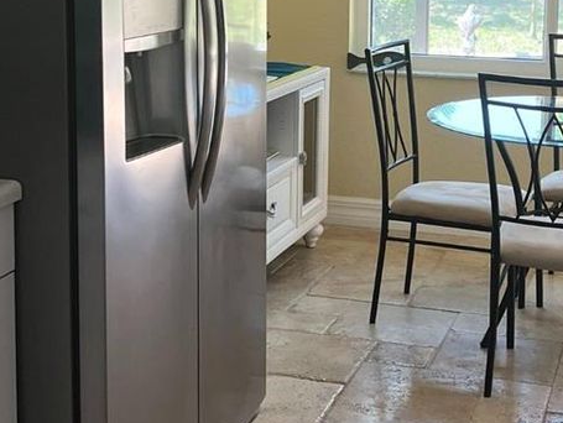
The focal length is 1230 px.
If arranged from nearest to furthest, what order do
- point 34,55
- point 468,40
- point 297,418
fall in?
point 34,55 → point 297,418 → point 468,40

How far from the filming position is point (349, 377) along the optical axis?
392 centimetres

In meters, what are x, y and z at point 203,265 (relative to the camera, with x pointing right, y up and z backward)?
(-0.19, -0.13, -3.03)

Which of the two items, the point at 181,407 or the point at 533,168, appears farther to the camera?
the point at 533,168

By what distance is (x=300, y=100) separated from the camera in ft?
16.0

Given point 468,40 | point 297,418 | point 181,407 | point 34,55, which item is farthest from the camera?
point 468,40

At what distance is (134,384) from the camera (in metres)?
2.76

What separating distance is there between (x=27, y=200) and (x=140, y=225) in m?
0.25

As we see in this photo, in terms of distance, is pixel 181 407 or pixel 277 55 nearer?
pixel 181 407

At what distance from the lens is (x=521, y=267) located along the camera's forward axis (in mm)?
4065

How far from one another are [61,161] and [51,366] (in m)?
0.45

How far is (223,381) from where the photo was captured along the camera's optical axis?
3227 mm

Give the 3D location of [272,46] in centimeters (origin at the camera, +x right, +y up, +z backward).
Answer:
(-4, 77, -570)

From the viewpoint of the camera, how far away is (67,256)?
2602 millimetres

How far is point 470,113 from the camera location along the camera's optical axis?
14.0 feet

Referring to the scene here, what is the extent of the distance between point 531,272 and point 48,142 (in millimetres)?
2933

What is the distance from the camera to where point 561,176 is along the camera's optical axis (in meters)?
4.61

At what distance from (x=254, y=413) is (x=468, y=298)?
4.81 feet

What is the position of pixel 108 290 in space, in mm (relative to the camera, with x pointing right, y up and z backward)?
(-364, -164, -2614)

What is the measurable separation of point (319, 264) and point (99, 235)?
2.64 metres

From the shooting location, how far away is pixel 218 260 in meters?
3.11

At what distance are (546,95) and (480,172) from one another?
2.04 ft

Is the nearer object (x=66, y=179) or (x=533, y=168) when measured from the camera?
(x=66, y=179)
